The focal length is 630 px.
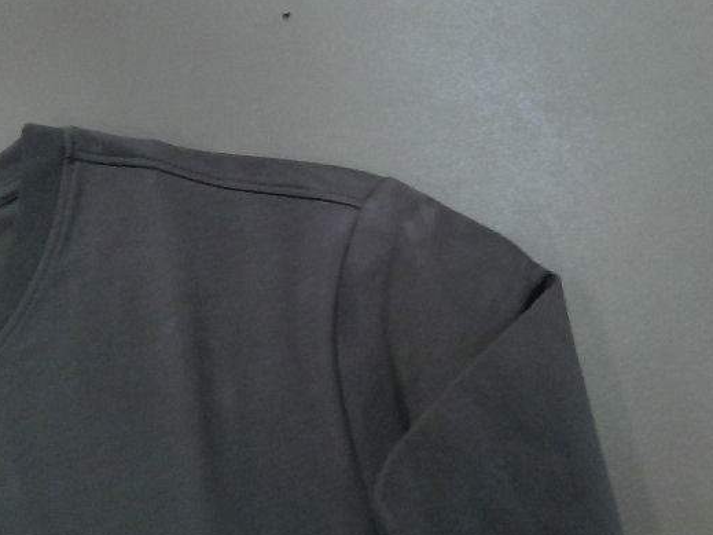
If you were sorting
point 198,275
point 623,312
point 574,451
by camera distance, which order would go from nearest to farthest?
point 574,451, point 623,312, point 198,275

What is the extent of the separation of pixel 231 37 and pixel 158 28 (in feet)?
0.12

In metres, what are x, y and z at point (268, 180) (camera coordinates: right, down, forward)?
(-0.035, -0.034, 0.249)

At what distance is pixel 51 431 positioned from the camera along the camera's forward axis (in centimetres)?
22.8

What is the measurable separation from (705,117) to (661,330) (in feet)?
0.27

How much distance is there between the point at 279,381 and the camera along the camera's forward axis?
0.730 ft

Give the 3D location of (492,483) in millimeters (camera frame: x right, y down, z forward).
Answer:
(41, 65, 193)

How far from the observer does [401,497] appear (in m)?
0.19

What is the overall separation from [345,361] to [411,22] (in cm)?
14.4

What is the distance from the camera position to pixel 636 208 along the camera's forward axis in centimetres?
22.5

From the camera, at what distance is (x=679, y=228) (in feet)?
0.72

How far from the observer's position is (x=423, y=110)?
0.25 metres

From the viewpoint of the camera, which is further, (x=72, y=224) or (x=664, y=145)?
(x=72, y=224)

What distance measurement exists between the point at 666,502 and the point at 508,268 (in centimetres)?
8.7

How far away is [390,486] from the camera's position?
0.639 feet

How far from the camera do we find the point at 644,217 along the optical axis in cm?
22.4

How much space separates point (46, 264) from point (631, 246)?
22.0 centimetres

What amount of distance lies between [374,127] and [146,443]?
0.474ft

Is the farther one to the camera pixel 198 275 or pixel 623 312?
pixel 198 275

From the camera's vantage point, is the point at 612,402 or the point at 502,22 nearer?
the point at 612,402

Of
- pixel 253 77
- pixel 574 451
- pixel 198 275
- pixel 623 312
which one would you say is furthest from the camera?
pixel 253 77

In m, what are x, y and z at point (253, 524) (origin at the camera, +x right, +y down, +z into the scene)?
(-0.034, 0.084, 0.208)

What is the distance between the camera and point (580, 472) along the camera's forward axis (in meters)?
0.19
